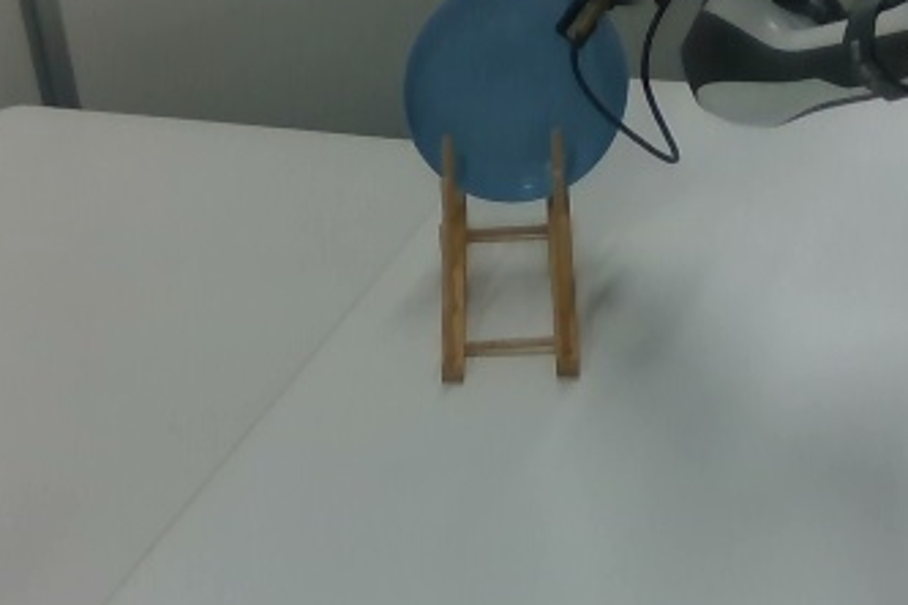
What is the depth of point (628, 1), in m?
1.281
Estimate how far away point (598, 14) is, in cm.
132.2
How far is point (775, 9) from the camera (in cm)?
111.9
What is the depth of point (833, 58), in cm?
107.3
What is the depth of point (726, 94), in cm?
114.0
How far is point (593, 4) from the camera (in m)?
1.316
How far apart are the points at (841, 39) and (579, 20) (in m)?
0.315
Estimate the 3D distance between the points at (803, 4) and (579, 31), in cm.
25.8
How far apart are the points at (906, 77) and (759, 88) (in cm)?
10.5
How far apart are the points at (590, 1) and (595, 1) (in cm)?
0.7
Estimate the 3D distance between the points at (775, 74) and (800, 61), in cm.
2.1
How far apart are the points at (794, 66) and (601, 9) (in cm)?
26.4
